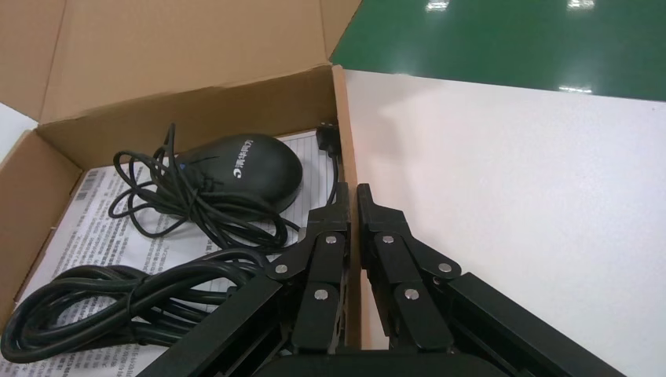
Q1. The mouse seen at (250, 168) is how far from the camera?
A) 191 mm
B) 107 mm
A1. A

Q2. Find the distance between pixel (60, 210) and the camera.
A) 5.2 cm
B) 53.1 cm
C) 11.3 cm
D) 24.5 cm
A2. D

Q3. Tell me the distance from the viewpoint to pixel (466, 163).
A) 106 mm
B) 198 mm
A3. B

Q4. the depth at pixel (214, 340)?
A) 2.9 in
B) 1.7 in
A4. A

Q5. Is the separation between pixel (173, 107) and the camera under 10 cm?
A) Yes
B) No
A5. B

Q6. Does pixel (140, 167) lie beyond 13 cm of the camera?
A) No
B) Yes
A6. B

